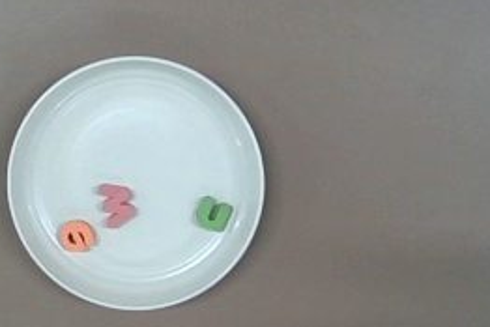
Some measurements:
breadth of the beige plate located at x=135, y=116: 200 millimetres
